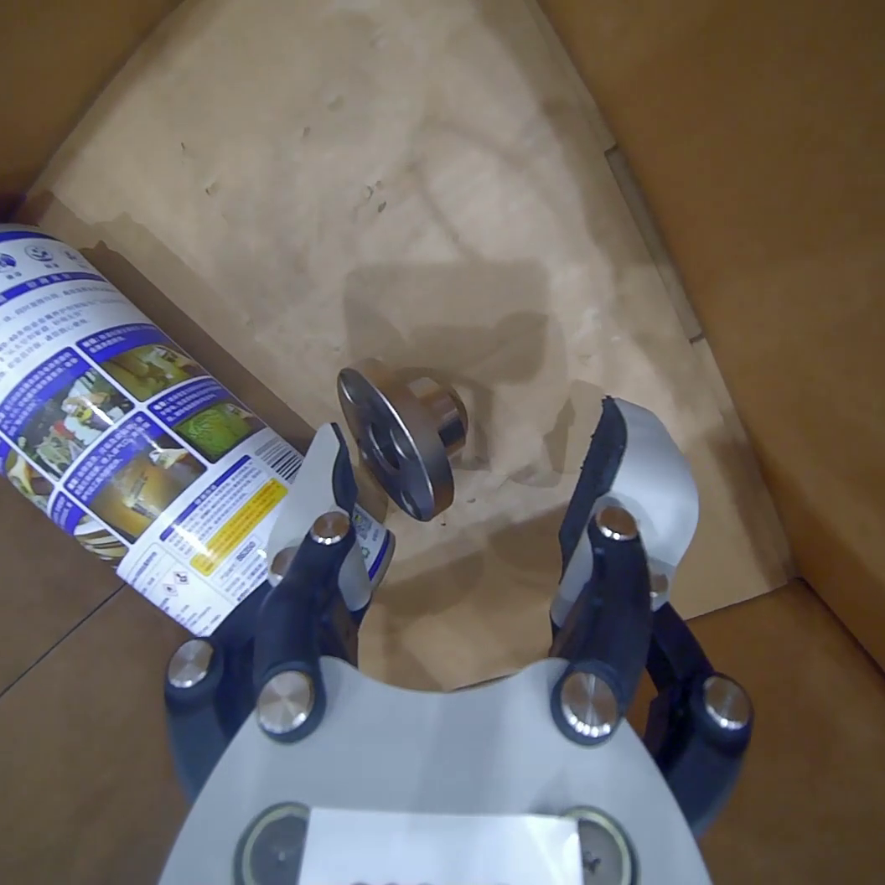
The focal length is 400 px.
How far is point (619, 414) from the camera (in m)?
0.098
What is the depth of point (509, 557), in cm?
16.8
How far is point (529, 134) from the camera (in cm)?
11.1
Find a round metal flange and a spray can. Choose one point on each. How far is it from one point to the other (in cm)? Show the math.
Round metal flange: pixel (407, 425), depth: about 10.4 cm
Spray can: pixel (54, 376), depth: about 9.9 cm
Gap across the image: about 9.3 cm
Depth gap = 10.4 - 9.9 = 0.5 cm
Straight-line distance = sqrt(gap across the image^2 + depth gap^2) = sqrt(9.3^2 + 0.5^2) = 9.3 cm
